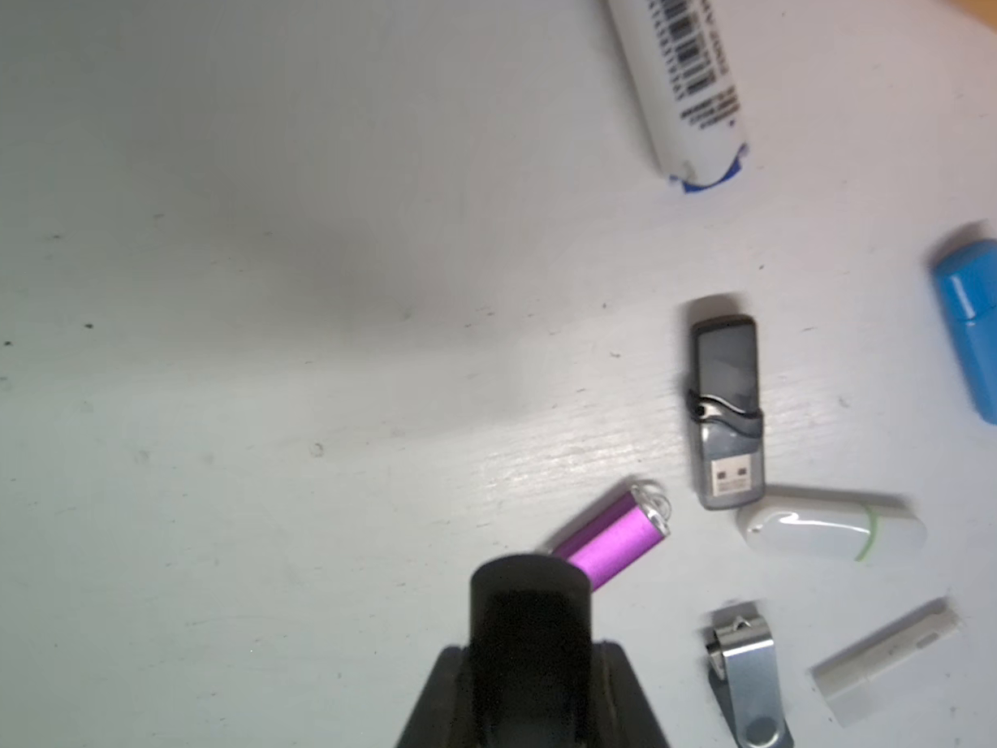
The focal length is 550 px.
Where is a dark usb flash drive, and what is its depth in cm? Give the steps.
Pixel: (723, 395)
Edge pixels: (717, 317), (733, 506)
Size in the image = √((733 − 717)² + (506 − 317)²) = 190 px
Actual size ≈ 5.5 cm
Distance from the camera = focal length × actual size / size in the image = 550 × 5.5 / 190 = 15.9 cm
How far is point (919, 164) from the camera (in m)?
0.140
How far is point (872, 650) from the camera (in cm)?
19.0
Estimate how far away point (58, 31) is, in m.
0.119
